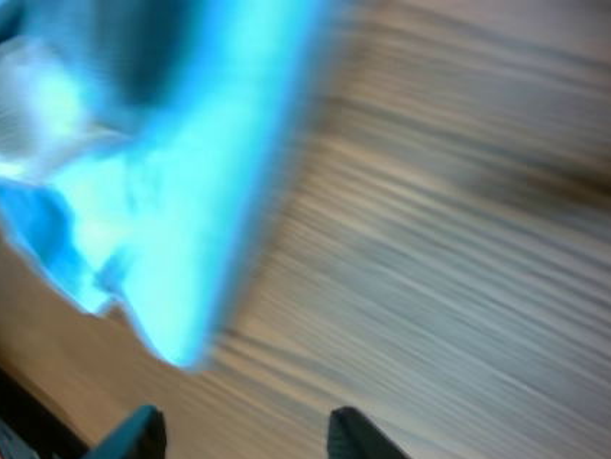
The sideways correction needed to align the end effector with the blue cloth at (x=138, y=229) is 0.04 meters to the left.
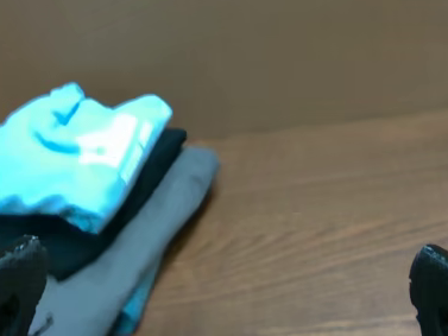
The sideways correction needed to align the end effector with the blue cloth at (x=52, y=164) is 0.18 meters to the left.
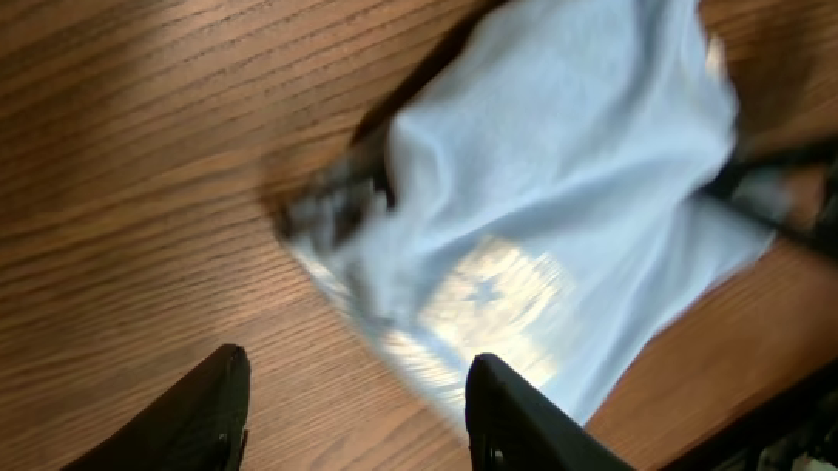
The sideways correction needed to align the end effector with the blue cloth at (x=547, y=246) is 0.09 meters to the right.
